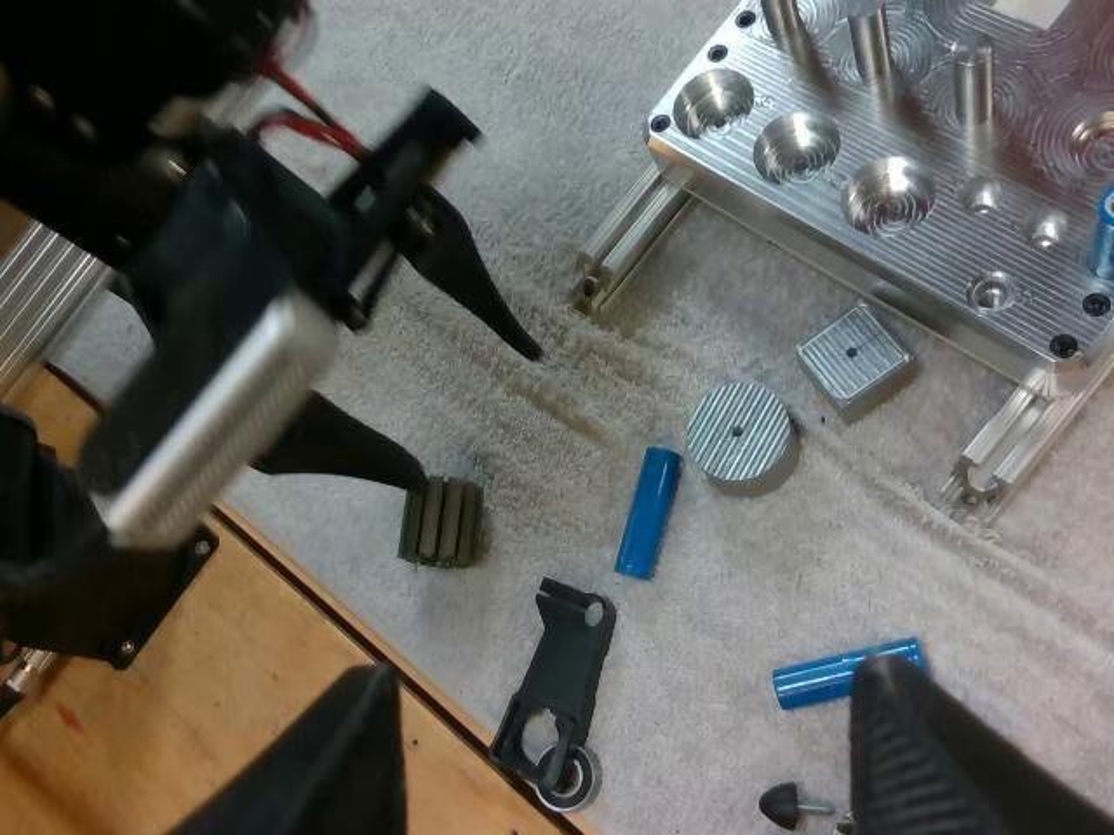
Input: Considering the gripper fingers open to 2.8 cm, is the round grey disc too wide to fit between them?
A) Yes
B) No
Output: A) Yes
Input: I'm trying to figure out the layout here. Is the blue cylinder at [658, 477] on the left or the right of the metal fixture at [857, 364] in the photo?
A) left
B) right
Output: A) left
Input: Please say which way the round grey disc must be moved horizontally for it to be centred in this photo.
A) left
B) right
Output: A) left
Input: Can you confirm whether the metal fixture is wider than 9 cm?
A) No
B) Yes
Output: A) No
